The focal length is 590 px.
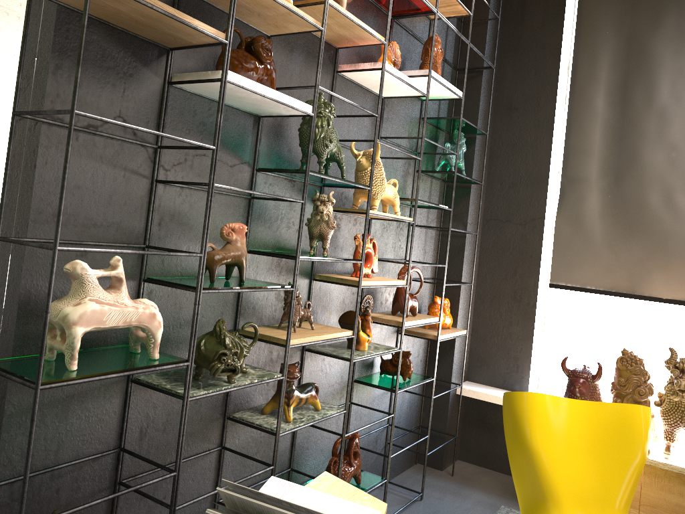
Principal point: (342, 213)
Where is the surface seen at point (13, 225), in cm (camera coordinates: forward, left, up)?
(168, 93, -3)

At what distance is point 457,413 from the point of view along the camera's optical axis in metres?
4.14

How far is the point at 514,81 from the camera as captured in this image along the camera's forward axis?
13.9 ft

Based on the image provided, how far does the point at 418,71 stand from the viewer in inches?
126

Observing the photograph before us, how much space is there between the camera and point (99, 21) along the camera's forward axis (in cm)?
178

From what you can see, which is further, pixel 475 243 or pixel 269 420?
pixel 475 243

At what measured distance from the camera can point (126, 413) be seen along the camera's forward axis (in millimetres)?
1959

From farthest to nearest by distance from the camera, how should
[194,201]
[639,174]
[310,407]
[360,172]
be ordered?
[639,174], [360,172], [310,407], [194,201]

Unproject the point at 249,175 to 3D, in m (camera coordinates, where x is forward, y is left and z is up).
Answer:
(2.40, 0.38, 0.16)

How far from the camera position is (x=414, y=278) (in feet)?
12.5

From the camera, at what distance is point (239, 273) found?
2138mm

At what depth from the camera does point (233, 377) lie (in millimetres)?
2039

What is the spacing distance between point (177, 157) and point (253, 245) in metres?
0.54

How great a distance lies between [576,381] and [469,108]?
75.0 inches

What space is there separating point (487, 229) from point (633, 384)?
148cm

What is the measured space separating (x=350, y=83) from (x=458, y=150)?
91 centimetres

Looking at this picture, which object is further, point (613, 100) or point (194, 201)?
point (613, 100)

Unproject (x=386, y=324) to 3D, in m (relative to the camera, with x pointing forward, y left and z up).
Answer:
(3.15, -0.23, -0.59)

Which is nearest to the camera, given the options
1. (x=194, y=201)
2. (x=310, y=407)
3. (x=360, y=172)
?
(x=194, y=201)

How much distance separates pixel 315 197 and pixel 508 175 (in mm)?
2189

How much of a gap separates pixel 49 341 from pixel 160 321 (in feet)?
0.98

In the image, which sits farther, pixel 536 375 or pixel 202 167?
pixel 536 375

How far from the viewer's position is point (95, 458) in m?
1.88
